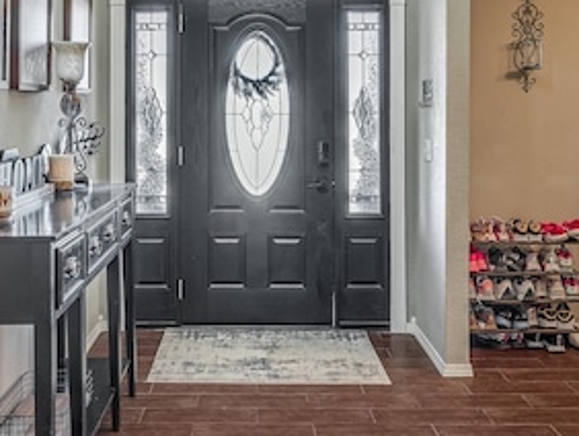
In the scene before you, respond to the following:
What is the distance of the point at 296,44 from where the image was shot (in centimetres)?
520

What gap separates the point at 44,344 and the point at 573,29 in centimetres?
395

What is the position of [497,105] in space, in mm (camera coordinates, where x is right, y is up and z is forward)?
(1297, 705, 5145)

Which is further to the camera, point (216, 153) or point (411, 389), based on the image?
point (216, 153)

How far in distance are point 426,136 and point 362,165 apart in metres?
0.56

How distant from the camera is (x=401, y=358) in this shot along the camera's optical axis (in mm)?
4812

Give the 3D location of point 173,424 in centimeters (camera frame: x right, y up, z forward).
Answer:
(-52, -90, 379)

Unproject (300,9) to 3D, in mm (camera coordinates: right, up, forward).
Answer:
(72, 1334, 5155)

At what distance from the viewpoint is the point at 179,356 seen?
4792mm

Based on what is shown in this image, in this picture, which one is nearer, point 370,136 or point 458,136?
point 458,136

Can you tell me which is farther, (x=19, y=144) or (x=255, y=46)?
(x=255, y=46)

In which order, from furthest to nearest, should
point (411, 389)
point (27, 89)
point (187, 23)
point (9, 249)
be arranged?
1. point (187, 23)
2. point (411, 389)
3. point (27, 89)
4. point (9, 249)

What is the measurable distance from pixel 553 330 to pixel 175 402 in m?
2.30

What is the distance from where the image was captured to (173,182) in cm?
529

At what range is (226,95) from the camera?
5234mm

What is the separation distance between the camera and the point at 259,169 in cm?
531

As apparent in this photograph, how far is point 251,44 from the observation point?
17.1ft

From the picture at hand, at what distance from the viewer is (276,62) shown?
17.1 ft

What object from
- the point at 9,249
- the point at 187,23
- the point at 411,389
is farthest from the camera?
the point at 187,23

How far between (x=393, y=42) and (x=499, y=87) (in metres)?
0.72

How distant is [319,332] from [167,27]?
2163 millimetres

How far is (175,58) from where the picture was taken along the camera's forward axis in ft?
17.0

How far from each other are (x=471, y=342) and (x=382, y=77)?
1703 mm
